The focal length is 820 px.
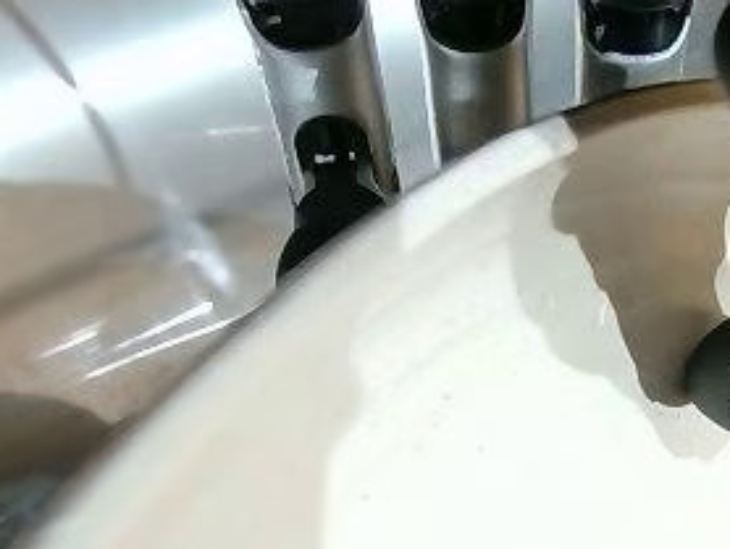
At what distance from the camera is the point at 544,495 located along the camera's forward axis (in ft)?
0.351

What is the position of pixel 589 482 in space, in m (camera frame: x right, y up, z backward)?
(0.031, -0.029, -0.110)

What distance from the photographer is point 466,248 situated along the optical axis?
0.088 metres

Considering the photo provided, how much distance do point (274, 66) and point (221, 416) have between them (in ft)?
0.218

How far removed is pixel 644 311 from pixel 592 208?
0.070 ft

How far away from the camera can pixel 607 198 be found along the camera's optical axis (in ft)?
0.317

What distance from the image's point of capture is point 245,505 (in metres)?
0.081

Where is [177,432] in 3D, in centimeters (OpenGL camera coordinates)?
(-1.5, -1.3, -6.9)

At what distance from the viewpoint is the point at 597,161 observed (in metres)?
0.091

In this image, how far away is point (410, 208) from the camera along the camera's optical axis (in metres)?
0.081

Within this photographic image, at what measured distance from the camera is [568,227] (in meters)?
0.095

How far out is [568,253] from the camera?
3.86 inches

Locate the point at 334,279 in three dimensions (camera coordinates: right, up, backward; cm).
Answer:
(-0.3, -0.1, -8.0)

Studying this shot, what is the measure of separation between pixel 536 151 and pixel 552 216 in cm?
1.0

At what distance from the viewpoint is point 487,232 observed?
0.088 m
